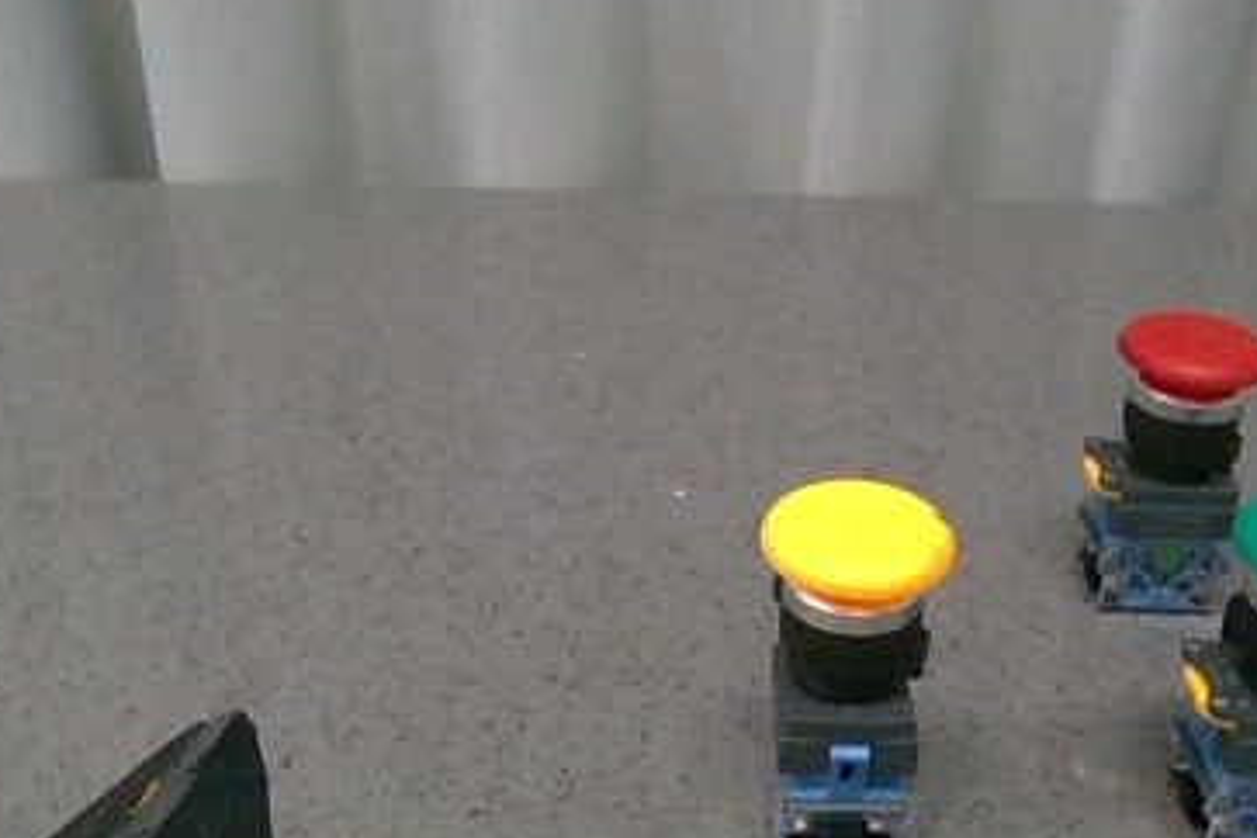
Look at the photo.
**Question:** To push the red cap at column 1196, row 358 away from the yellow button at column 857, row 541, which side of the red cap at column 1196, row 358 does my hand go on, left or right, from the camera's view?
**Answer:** Left

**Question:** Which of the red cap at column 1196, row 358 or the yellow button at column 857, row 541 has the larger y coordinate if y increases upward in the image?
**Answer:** The red cap

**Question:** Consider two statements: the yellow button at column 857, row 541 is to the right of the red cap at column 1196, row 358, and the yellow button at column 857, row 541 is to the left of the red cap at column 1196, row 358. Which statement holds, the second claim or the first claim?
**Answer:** The second claim

